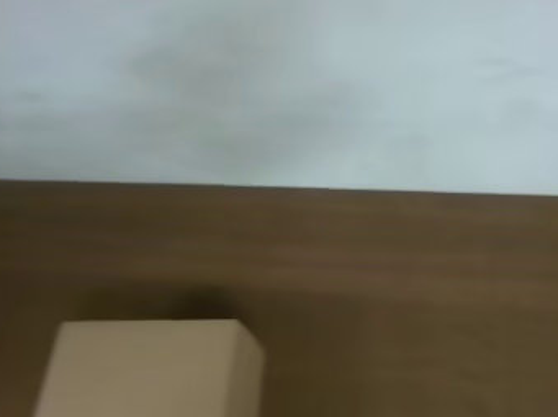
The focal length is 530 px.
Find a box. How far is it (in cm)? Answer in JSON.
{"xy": [149, 399], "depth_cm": 49.7}
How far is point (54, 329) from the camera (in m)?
0.686
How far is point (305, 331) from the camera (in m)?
0.619
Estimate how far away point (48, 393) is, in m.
0.525
